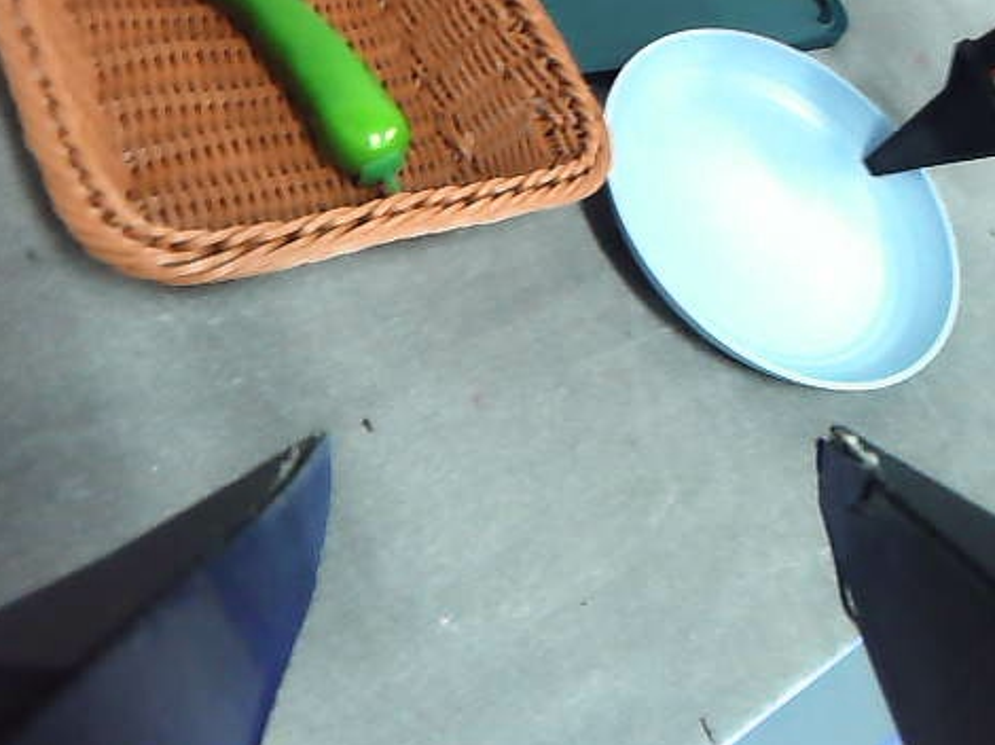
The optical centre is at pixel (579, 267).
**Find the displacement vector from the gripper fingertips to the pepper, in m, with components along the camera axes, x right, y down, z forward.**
(-0.117, -0.119, 0.231)

